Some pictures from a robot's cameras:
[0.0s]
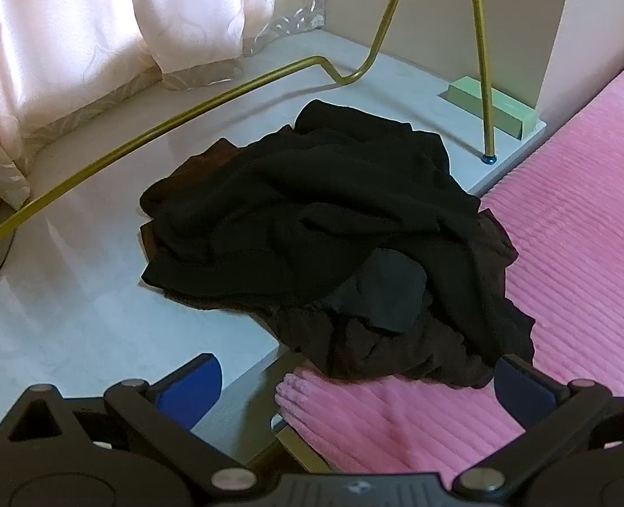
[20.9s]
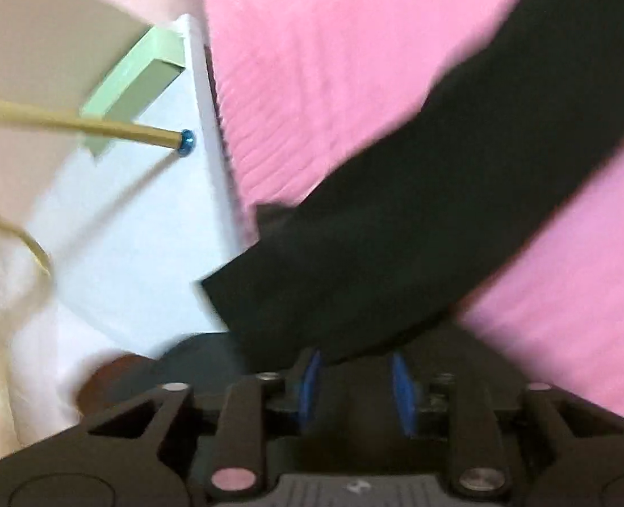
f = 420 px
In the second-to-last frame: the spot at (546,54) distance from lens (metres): 0.677
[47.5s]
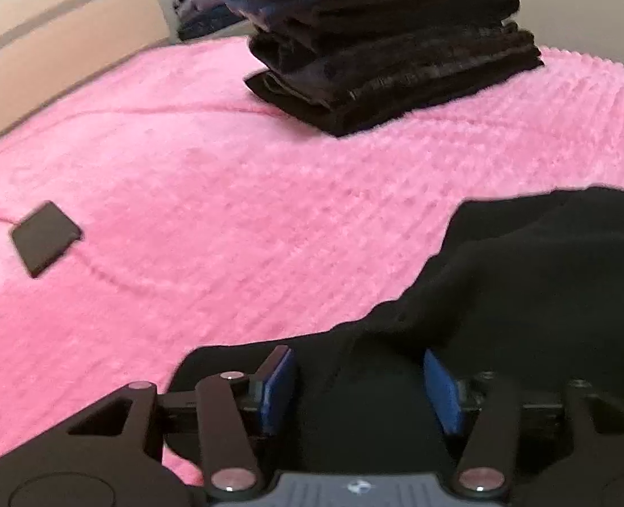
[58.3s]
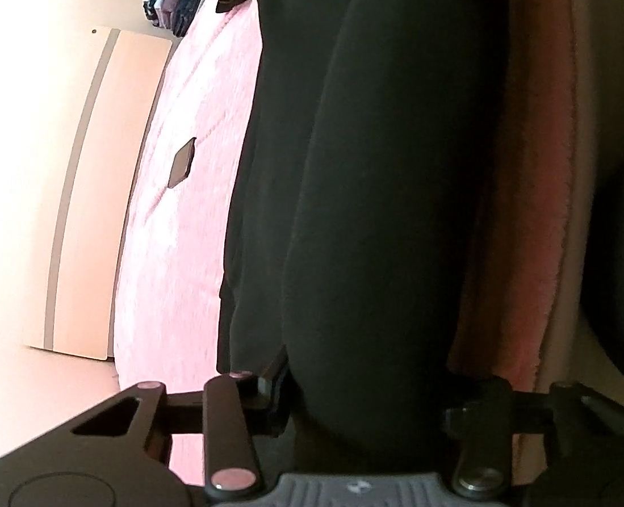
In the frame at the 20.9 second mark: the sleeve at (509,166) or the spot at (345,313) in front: sleeve at (509,166)
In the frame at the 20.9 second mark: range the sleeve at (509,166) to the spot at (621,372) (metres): 0.135
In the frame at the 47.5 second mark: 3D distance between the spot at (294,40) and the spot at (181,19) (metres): 1.367
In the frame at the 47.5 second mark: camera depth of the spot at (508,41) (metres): 0.467
